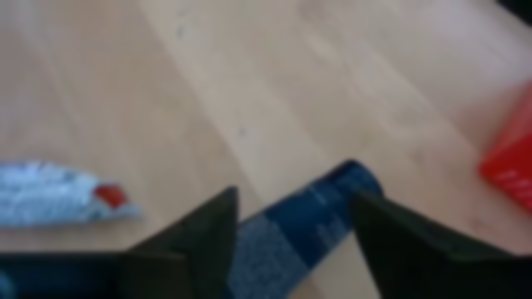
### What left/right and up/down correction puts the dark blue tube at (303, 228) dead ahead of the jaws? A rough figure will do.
5 millimeters to the right, 15 millimeters down.

